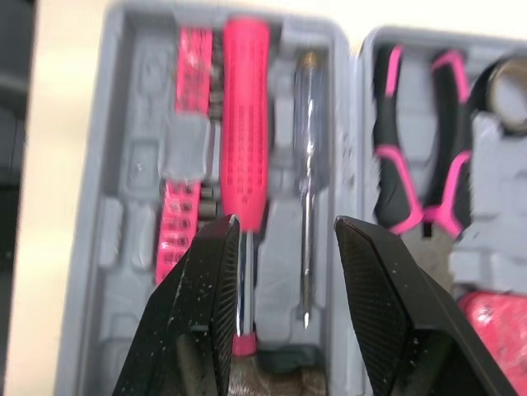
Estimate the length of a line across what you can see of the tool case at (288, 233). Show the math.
Actual size ≈ 16.7 cm
Edge pixels: (273, 369), (314, 19)
Apparent size = √((314 - 273)² + (369 - 19)²) = 352 px
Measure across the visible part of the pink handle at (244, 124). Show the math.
Actual size ≈ 2.1 cm
Edge pixels: (223, 124), (267, 125)
Apparent size = √((267 - 223)² + (125 - 124)²) = 44 px
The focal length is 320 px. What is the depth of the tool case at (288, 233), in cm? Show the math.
Distance from the camera = focal length · actual size / apparent size = 320 · 16.7 / 352 = 15.2 cm
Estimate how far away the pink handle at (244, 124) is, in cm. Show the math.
Distance from the camera = focal length · actual size / apparent size = 320 · 2.1 / 44 = 15.3 cm
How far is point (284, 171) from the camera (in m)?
0.160
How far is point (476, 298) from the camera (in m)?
0.154
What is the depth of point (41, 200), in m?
0.152
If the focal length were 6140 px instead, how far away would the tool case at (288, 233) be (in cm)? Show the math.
Distance from the camera = focal length · actual size / apparent size = 6140 · 16.7 / 352 = 291.3 cm
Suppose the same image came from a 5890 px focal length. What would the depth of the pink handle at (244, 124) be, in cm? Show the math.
Distance from the camera = focal length · actual size / apparent size = 5890 · 2.1 / 44 = 281.1 cm
